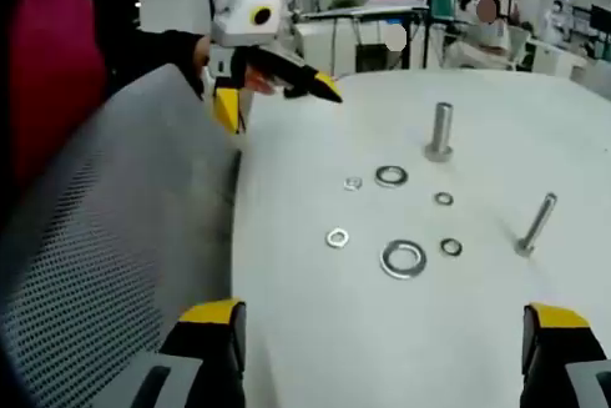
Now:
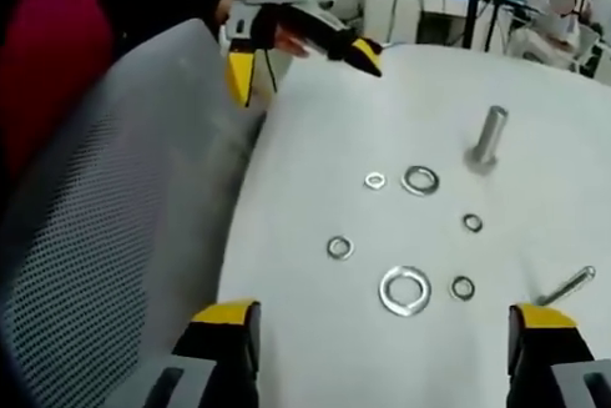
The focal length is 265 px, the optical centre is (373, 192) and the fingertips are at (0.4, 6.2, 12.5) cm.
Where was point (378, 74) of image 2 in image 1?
[339, 100]
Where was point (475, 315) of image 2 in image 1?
[467, 267]
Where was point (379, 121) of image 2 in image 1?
[345, 138]
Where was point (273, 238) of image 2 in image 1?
[275, 243]
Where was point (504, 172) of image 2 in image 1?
[461, 158]
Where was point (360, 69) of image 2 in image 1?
[323, 98]
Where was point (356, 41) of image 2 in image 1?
[317, 74]
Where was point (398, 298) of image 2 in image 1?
[397, 265]
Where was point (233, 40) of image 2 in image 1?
[217, 78]
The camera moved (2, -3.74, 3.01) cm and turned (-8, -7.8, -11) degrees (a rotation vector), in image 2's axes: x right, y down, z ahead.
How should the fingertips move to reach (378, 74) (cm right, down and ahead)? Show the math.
Same point in image 1: (339, 100)
Lens distortion: too large to triangulate
Depth by eye ~ 27.0 cm
Right of the camera ~ 0.6 cm
Down from the camera ~ -12.9 cm
Offset = (right, down, depth) - fingertips = (0.6, -12.9, 27.0) - (0.4, 6.2, 12.5) = (0.2, -19.1, 14.5) cm
Between the fingers? no
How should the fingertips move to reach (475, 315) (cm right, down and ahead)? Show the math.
Same point in image 1: (467, 267)
Lens distortion: too large to triangulate
Depth by eye ~ 15.8 cm
Right of the camera ~ 7.0 cm
Down from the camera ~ 8.4 cm
Offset = (right, down, depth) - fingertips = (7.0, 8.4, 15.8) - (0.4, 6.2, 12.5) = (6.6, 2.2, 3.3) cm
Between the fingers? no
